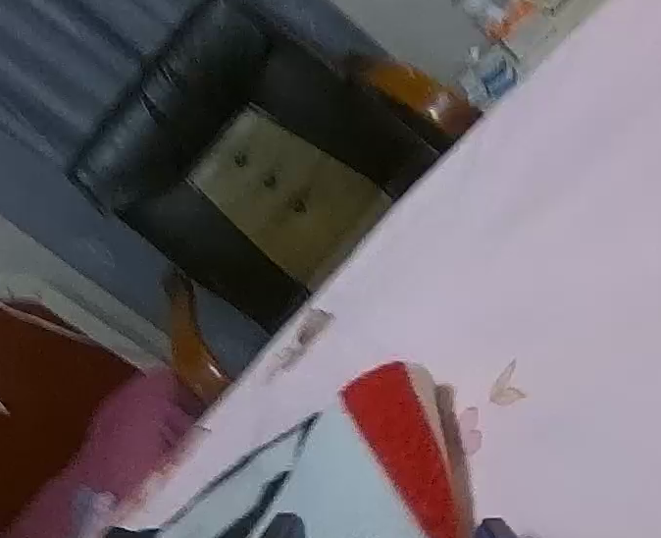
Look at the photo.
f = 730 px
the spot at pixel (x=42, y=233) depth: 1.46 metres
closer one (the spot at pixel (x=92, y=448), the spot at pixel (x=184, y=190)): the spot at pixel (x=184, y=190)
3D dist the spot at pixel (x=92, y=448) to the spot at pixel (x=460, y=71): 1.19 metres
point-to-point distance the spot at pixel (x=184, y=190)–the spot at pixel (x=262, y=254): 0.18 metres
lens-to-spot at pixel (x=332, y=40) distance: 1.27 metres
estimated depth of the spot at pixel (x=262, y=254): 1.26 metres
